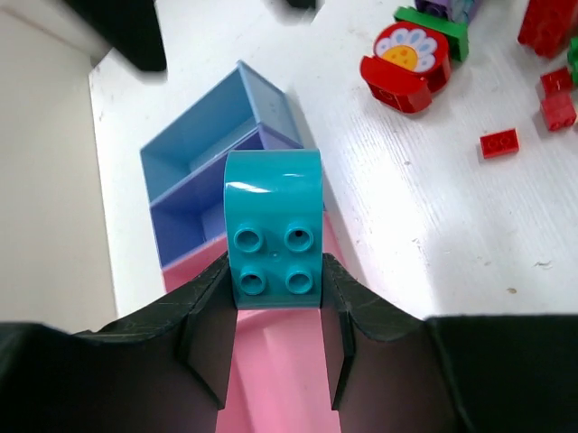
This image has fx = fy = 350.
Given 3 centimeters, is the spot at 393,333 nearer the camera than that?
No
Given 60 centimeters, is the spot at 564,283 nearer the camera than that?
Yes
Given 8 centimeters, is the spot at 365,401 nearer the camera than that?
Yes
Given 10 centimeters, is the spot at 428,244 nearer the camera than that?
No
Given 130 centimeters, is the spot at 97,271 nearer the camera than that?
Yes
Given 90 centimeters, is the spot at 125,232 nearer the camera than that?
Yes
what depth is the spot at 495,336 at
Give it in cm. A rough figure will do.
3
